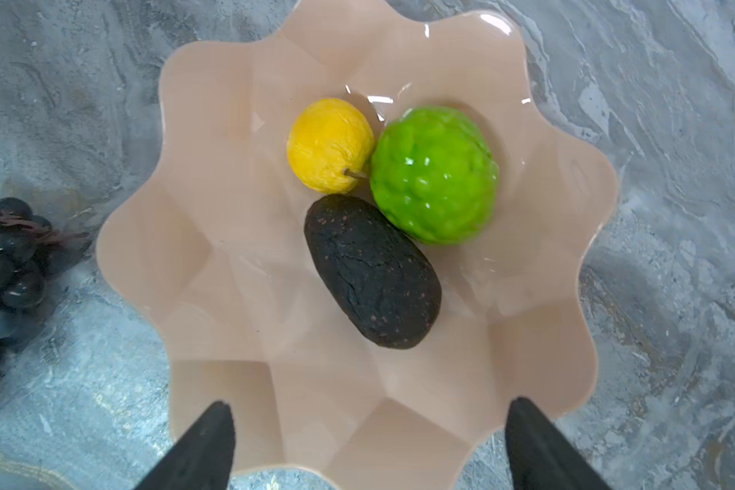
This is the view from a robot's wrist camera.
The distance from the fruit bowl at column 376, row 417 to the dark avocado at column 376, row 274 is 7 cm.
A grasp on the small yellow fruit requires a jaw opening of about 5 cm.
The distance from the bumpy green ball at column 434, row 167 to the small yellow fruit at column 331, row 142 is 6 cm.
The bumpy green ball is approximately 6 cm in width.
